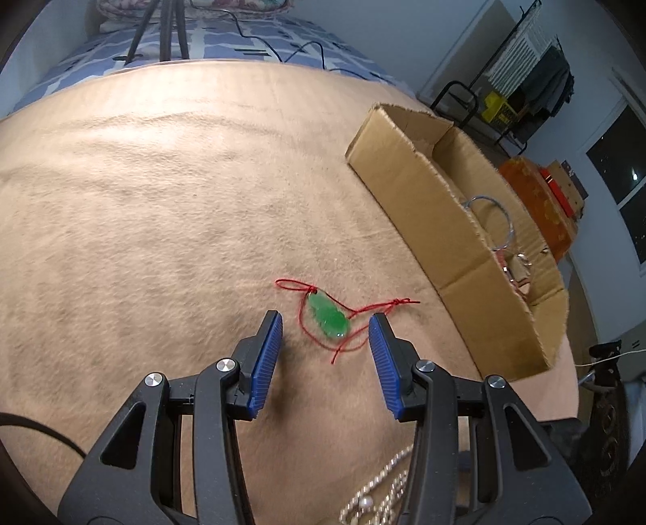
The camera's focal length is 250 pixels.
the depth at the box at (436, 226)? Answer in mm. The depth is 162 mm.
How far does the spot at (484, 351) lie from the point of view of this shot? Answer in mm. Looks like 151 mm.
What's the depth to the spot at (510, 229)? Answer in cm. That's 24.2 cm.
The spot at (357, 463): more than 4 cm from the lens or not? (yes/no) yes
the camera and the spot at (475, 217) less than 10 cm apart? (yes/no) no
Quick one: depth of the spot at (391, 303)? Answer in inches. Looks like 6.3 in.
